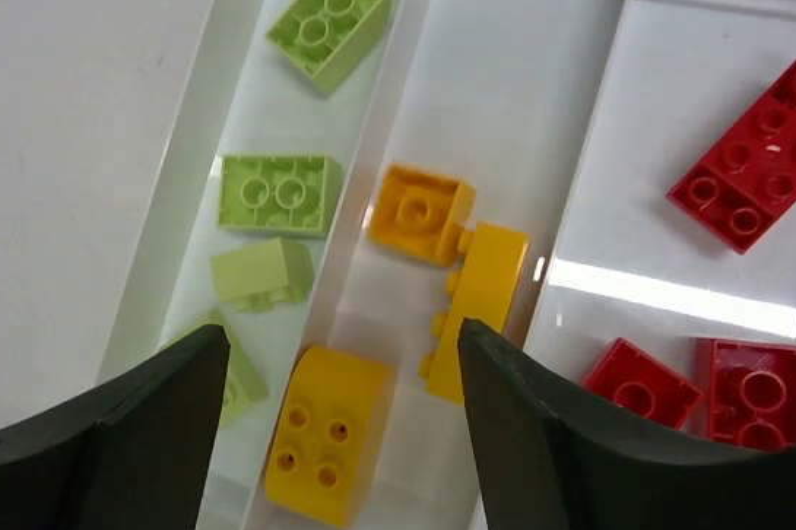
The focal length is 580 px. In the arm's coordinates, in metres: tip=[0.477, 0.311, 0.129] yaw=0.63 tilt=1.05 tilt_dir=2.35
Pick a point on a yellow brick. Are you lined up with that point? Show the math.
Yellow brick: at (338, 400)
Where the gripper would land, going straight down: (410, 340)
Error right in the image ≈ -0.020 m
Error up in the image ≈ -0.021 m
Image right, in the arm's axes = (cos(yaw), sin(yaw)) = (cos(0.63), sin(0.63)) = (0.808, 0.589)
Image up, in the arm's axes = (-sin(yaw), cos(yaw)) = (-0.589, 0.808)
Move = error right * image right + error up * image up = -0.020 * (0.808, 0.589) + (-0.021) * (-0.589, 0.808) = (-0.004, -0.029) m
New position = tip + move = (0.477, 0.311) + (-0.004, -0.029) = (0.473, 0.282) m
Length of the move = sqrt((-0.004)^2 + (-0.029)^2) = 0.029 m
Lined up (within 0.02 m)? 0.029 >= 0.02, so no
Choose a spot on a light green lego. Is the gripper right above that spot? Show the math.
Light green lego: at (335, 22)
Where the gripper would land, going straight down: (410, 340)
Error right in the image ≈ -0.023 m
Error up in the image ≈ 0.129 m
Image right, in the arm's axes = (cos(yaw), sin(yaw)) = (cos(0.63), sin(0.63)) = (0.808, 0.589)
Image up, in the arm's axes = (-sin(yaw), cos(yaw)) = (-0.589, 0.808)
Move = error right * image right + error up * image up = -0.023 * (0.808, 0.589) + 0.129 * (-0.589, 0.808) = (-0.095, 0.091) m
New position = tip + move = (0.477, 0.311) + (-0.095, 0.091) = (0.382, 0.402) m
Length of the move = sqrt((-0.095)^2 + 0.091^2) = 0.132 m
Lined up (within 0.02 m)? 0.132 >= 0.02, so no
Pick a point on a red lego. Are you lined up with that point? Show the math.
Red lego: at (766, 161)
Where the gripper would land, going straight down: (410, 340)
Error right in the image ≈ 0.127 m
Error up in the image ≈ 0.057 m
Image right, in the arm's axes = (cos(yaw), sin(yaw)) = (cos(0.63), sin(0.63)) = (0.808, 0.589)
Image up, in the arm's axes = (-sin(yaw), cos(yaw)) = (-0.589, 0.808)
Move = error right * image right + error up * image up = 0.127 * (0.808, 0.589) + 0.057 * (-0.589, 0.808) = (0.069, 0.121) m
New position = tip + move = (0.477, 0.311) + (0.069, 0.121) = (0.546, 0.432) m
Length of the move = sqrt(0.069^2 + 0.121^2) = 0.139 m
Lined up (within 0.02 m)? 0.139 >= 0.02, so no
